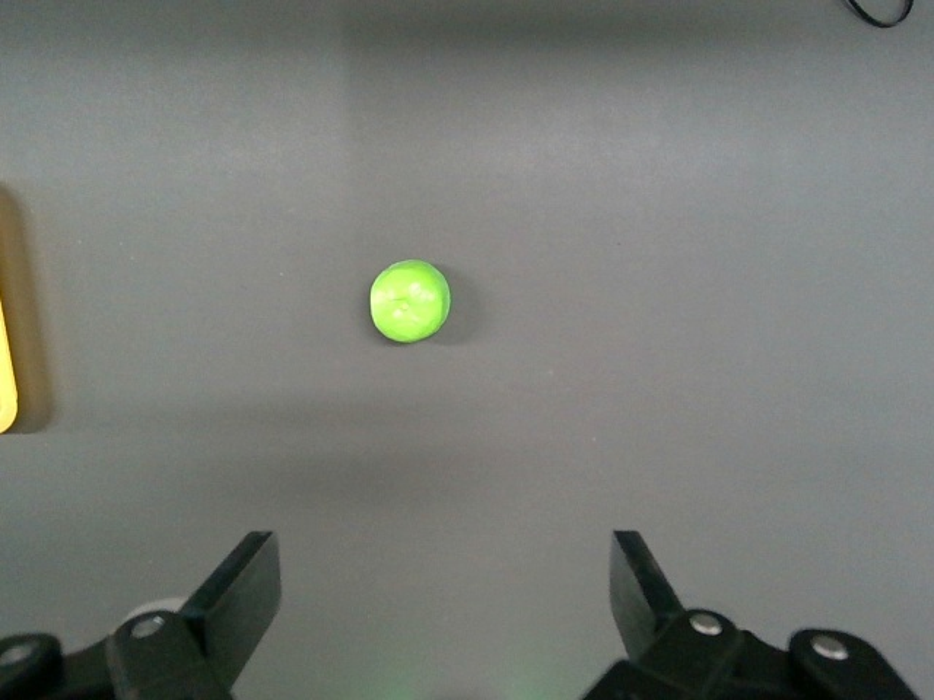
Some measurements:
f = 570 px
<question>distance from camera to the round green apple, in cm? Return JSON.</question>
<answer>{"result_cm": 50.5}</answer>
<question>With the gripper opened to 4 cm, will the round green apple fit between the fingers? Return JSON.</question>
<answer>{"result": false}</answer>
